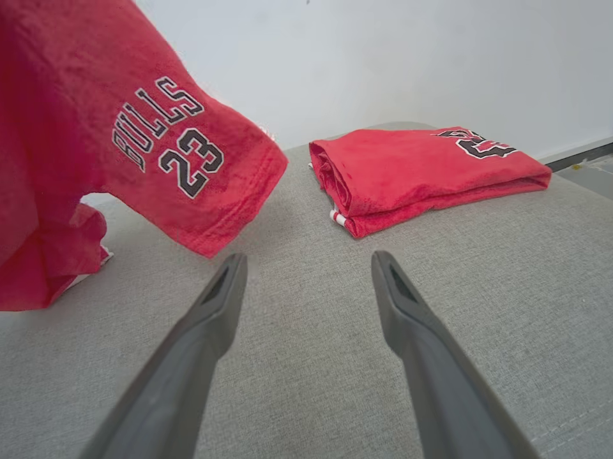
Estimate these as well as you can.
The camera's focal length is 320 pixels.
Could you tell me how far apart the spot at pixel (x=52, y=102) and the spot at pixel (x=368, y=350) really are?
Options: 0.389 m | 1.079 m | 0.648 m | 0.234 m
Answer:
0.234 m
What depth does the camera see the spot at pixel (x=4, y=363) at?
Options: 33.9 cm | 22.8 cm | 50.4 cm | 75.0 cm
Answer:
22.8 cm
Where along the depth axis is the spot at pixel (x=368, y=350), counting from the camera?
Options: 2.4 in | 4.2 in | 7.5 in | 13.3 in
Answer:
7.5 in
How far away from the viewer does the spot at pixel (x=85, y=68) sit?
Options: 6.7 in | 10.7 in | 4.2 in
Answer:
6.7 in
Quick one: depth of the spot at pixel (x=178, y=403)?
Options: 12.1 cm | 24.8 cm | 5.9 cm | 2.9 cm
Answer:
5.9 cm
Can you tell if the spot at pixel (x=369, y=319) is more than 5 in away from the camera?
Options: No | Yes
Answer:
Yes
